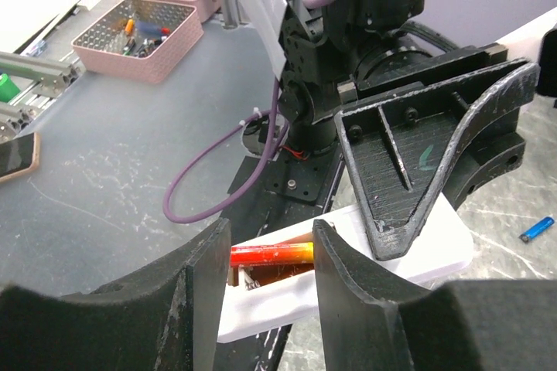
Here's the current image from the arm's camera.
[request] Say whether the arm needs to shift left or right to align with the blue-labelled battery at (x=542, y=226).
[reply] right
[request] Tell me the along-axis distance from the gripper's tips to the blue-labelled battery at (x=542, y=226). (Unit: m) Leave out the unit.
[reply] 0.126
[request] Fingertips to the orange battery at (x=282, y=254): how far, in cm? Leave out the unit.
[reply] 2.1
